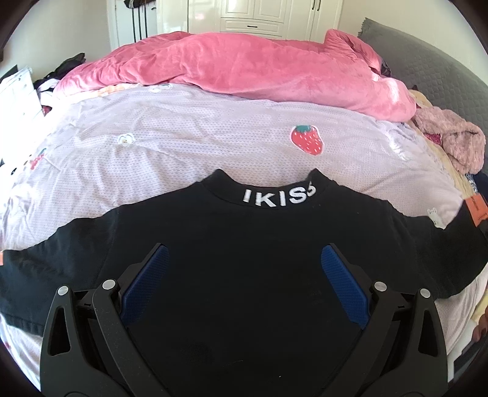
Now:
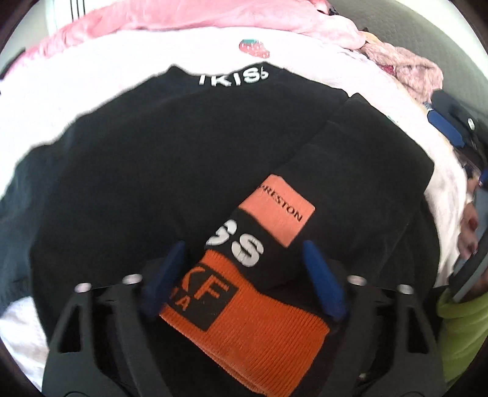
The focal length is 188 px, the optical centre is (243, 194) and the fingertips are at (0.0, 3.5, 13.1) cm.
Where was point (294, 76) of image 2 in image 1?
[341, 190]
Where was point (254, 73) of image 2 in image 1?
[300, 193]
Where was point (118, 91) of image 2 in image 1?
[161, 185]
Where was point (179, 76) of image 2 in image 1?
[224, 186]
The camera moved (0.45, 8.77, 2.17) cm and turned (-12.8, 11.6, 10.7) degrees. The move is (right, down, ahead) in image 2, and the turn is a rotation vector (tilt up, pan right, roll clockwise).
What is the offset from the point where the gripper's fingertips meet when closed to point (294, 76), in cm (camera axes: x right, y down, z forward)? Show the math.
Match in image 1: (341, 190)
Lens distortion: too large to triangulate
Depth: about 21.5 cm
Right of the camera: about 7.0 cm
Down from the camera: about -16.2 cm
Offset = (right, down, depth) - fingertips = (7.0, -16.2, 21.5) - (0.0, 3.5, 13.1) = (7.0, -19.7, 8.4) cm
Is that point where the fingertips would close? no
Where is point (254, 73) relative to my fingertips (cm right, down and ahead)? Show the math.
Match in image 1: (300, 193)
Lens distortion: too large to triangulate
Depth: about 19.4 cm
Right of the camera: about 1.3 cm
Down from the camera: about -14.7 cm
Offset = (right, down, depth) - fingertips = (1.3, -14.7, 19.4) - (0.0, 3.5, 13.1) = (1.3, -18.2, 6.3) cm
Is that point where the fingertips would close? no
